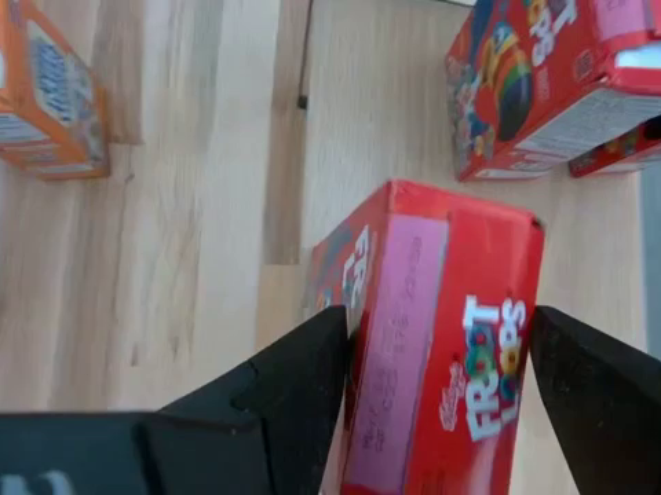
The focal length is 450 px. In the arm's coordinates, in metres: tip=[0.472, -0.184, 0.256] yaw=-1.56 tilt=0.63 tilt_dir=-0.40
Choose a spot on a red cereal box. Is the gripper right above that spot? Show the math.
Red cereal box: at (428, 316)
Where the gripper would land: (442, 324)
Gap right in the image ≈ -0.010 m
Gap up in the image ≈ 0.000 m
Image right, in the arm's axes = (cos(yaw), sin(yaw)) = (cos(-1.56), sin(-1.56)) = (0.011, -1.000)
Image up, in the arm's axes = (-sin(yaw), cos(yaw)) = (1.000, 0.011)
Move = gap right * image right + gap up * image up = -0.010 * (0.011, -1.000) + 0.000 * (1.000, 0.011) = (0.000, 0.010) m
New position = tip + move = (0.472, -0.184) + (0.000, 0.010) = (0.472, -0.174) m
Distance to move = sqrt(0.000^2 + 0.010^2) = 0.010 m
Lined up (within 0.02 m)? 0.010 < 0.02, so yes
